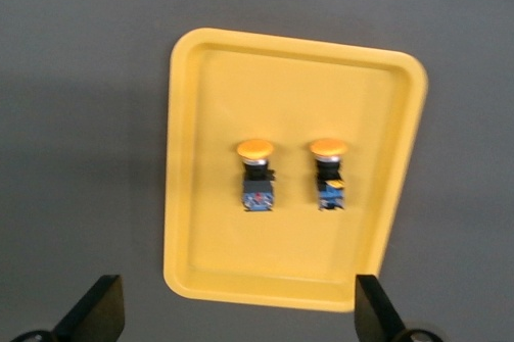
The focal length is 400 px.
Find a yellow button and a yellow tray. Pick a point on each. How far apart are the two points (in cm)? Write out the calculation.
Yellow button: pixel (252, 148), depth: about 44.2 cm
Yellow tray: pixel (289, 92), depth: about 44.4 cm
Difference in the image plane: about 7.5 cm
Depth difference = 44.4 - 44.2 = 0.2 cm
Total distance = sqrt(difference in the image plane^2 + depth difference^2) = sqrt(7.5^2 + 0.2^2) = 7.5 cm
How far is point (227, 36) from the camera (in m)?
0.401
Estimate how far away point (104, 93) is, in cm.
44.7
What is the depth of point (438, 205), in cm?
49.2
